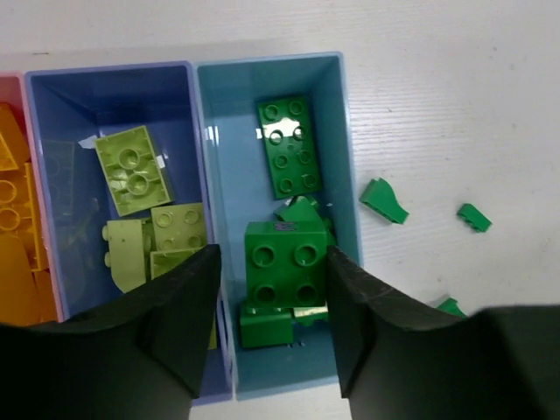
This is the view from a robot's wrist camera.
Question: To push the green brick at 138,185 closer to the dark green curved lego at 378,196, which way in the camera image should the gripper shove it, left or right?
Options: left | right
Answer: right

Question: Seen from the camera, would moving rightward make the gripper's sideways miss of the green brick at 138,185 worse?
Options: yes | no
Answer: yes

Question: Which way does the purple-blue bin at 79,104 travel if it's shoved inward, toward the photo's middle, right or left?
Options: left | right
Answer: right

